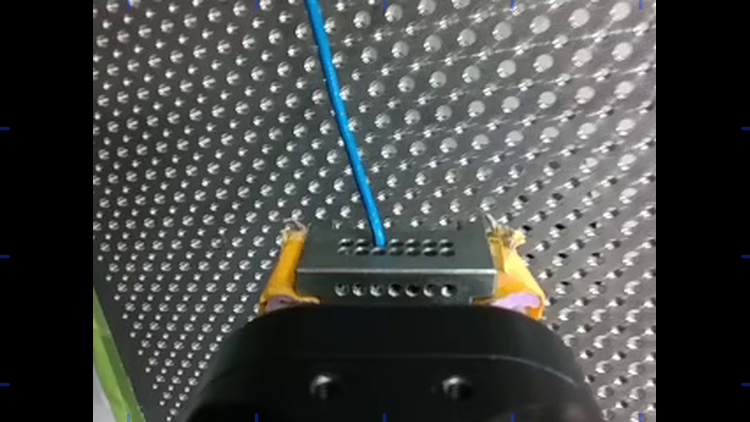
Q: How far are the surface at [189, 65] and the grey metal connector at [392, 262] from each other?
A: Around 299 mm
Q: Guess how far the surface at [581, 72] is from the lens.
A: Around 280 mm
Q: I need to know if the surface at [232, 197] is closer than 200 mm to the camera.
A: No
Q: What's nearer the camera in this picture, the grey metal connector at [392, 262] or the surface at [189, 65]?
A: The grey metal connector at [392, 262]
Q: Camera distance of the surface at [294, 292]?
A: Around 124 mm
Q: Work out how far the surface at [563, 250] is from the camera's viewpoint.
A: Around 322 mm
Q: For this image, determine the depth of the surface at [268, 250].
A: Around 407 mm
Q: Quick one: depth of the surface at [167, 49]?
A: Around 368 mm
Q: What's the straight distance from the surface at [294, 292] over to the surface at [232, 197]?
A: Around 290 mm
